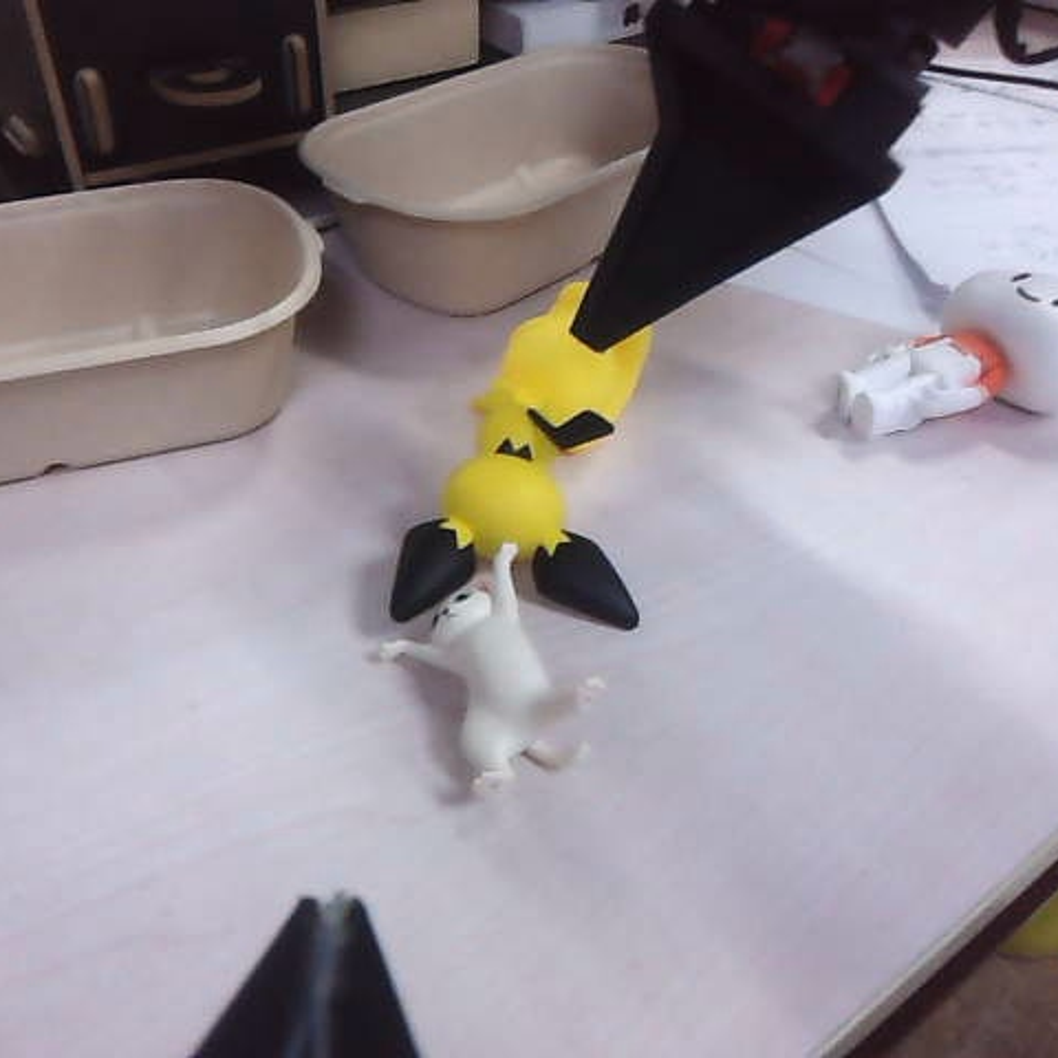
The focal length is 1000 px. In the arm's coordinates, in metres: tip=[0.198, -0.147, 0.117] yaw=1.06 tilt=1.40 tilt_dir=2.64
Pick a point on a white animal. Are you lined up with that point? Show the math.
White animal: pixel (497, 671)
Spot straight below the gripper: below the picture
Error right in the picture ≈ 0.019 m
Error up in the picture ≈ 0.107 m
Picture right, in the arm's axes = (cos(yaw), sin(yaw)) = (cos(1.06), sin(1.06)) = (0.489, 0.872)
Picture up, in the arm's axes = (-sin(yaw), cos(yaw)) = (-0.872, 0.489)
Move = error right · picture right + error up · picture up = 0.019 · (0.489, 0.872) + 0.107 · (-0.872, 0.489) = (-0.084, 0.069) m
Target = tip + move = (0.198, -0.147) + (-0.084, 0.069) = (0.114, -0.078) m
Length of the move = √((-0.084)² + 0.069²) = 0.109 m
Lined up (within 0.02 m)? 0.109 ≥ 0.02, so no
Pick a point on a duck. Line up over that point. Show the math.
Duck: pixel (574, 382)
Spot straight below the gripper: below the picture
Error right in the picture ≈ 0.044 m
Error up in the picture ≈ 0.197 m
Picture right, in the arm's axes = (cos(yaw), sin(yaw)) = (cos(1.06), sin(1.06)) = (0.489, 0.872)
Picture up, in the arm's axes = (-sin(yaw), cos(yaw)) = (-0.872, 0.489)
Move = error right · picture right + error up · picture up = 0.044 · (0.489, 0.872) + 0.197 · (-0.872, 0.489) = (-0.150, 0.135) m
Target = tip + move = (0.198, -0.147) + (-0.150, 0.135) = (0.048, -0.012) m
Length of the move = √((-0.150)² + 0.135²) = 0.202 m
Lined up before the move (within 0.02 m)? 0.202 ≥ 0.02, so no
